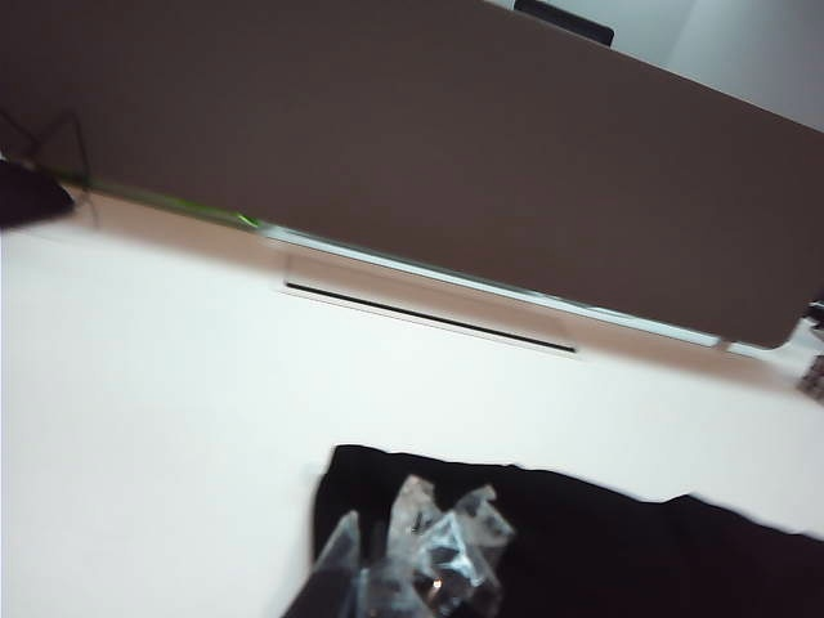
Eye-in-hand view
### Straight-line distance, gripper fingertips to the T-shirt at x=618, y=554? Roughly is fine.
38cm

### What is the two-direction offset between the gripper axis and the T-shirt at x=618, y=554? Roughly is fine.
15cm to the right, 27cm down

